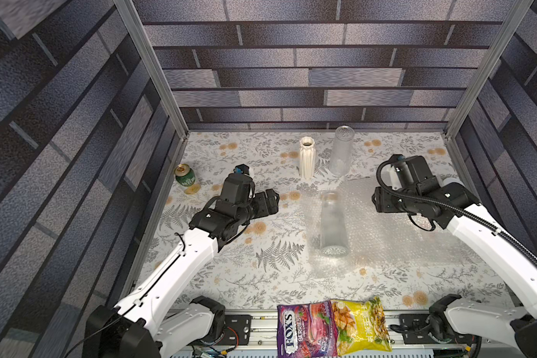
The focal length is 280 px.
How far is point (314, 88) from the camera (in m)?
1.110
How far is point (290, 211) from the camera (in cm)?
98.8
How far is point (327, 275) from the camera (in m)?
0.845
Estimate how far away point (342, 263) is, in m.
0.858
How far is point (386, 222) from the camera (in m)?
0.966
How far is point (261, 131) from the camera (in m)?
1.245
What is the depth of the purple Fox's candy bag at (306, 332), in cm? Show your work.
Actual span ≈ 16.5 cm
Opposite edges: (275, 335), (337, 329)
Span in pixels = √((337 − 275)² + (335 − 329)²) = 62 px
Distance = focal length × actual span ÷ span in pixels = 280 × 16.5 ÷ 62 = 74.5 cm
